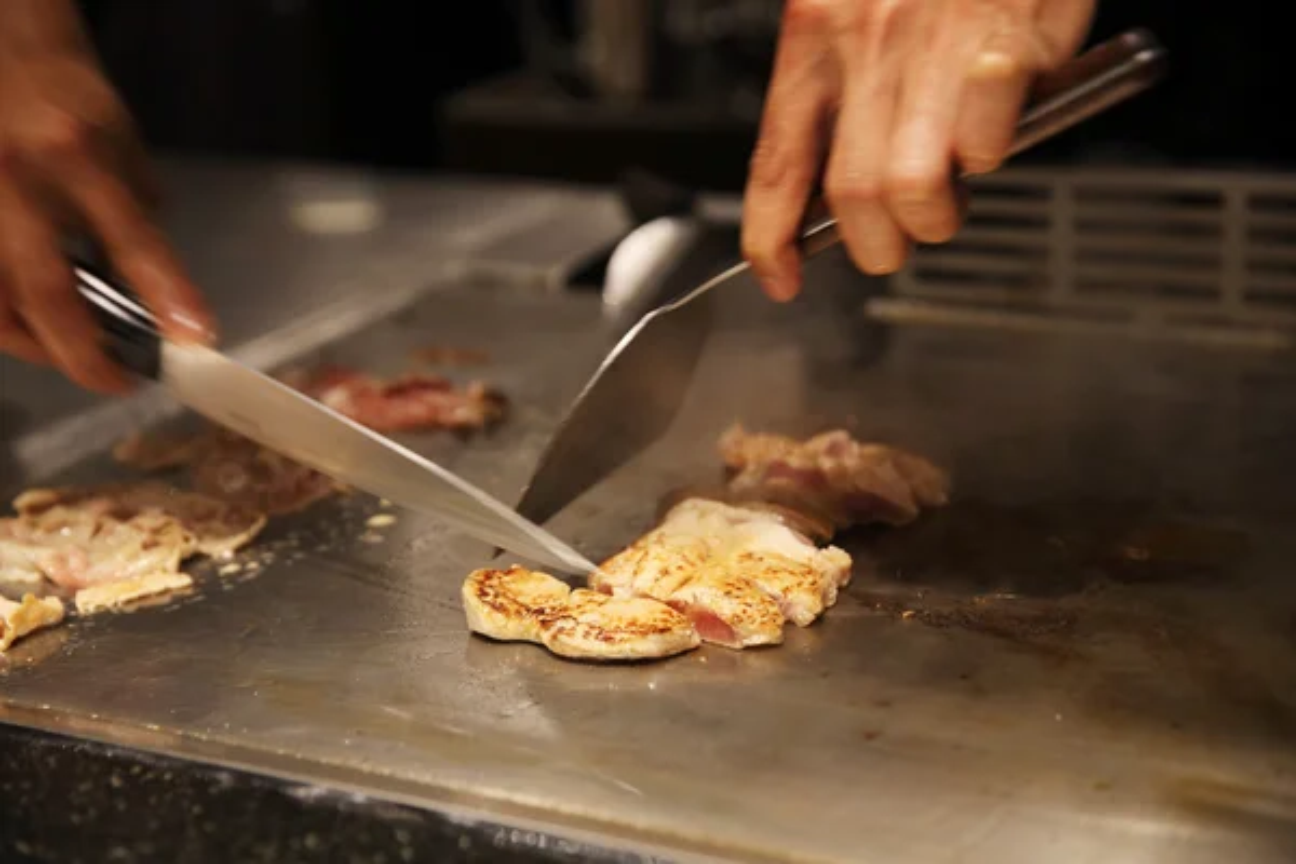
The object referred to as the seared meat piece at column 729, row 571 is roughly 3.0 in long.
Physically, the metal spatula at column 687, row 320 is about 10.8 in in length.
